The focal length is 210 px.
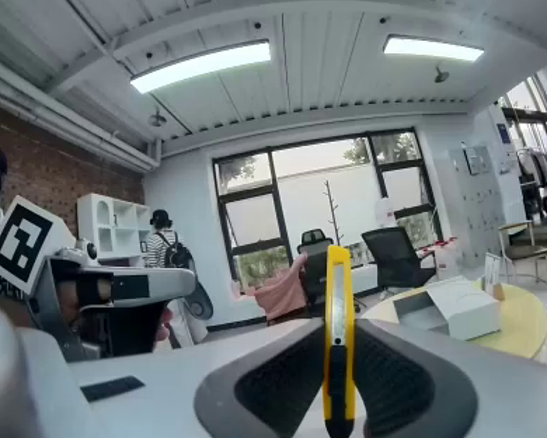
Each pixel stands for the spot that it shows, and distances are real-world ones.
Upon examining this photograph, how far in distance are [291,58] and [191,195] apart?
2.43m

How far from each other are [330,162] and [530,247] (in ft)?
9.98

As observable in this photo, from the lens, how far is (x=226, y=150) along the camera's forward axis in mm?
3485

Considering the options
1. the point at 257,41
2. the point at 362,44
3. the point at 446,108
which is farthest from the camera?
the point at 446,108

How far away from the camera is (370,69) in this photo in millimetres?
2147

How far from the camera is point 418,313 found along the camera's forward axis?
1.853 ft

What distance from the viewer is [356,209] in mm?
3268

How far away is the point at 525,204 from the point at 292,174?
174.72 inches

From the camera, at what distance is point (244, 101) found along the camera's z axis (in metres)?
2.72

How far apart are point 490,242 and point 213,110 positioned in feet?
14.76

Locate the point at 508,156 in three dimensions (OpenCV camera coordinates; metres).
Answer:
(4.357, -1.261, 2.367)

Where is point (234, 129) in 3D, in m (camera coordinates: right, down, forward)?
(-0.634, -1.358, 3.237)

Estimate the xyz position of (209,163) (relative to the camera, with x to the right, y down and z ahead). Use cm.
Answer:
(-106.7, -89.5, 353.3)

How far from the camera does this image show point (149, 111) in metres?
2.54

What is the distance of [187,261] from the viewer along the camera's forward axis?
7.861 ft

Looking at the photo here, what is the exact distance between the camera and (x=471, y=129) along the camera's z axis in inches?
105.06

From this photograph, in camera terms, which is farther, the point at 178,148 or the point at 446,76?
the point at 178,148

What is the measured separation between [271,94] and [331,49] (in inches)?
38.92

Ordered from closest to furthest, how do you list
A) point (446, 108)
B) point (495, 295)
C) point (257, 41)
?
point (495, 295) < point (257, 41) < point (446, 108)

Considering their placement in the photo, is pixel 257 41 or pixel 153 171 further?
pixel 153 171

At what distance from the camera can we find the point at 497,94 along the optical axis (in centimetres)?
187.8

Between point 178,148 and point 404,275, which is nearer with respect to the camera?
point 404,275

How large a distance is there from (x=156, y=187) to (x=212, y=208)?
3.565ft
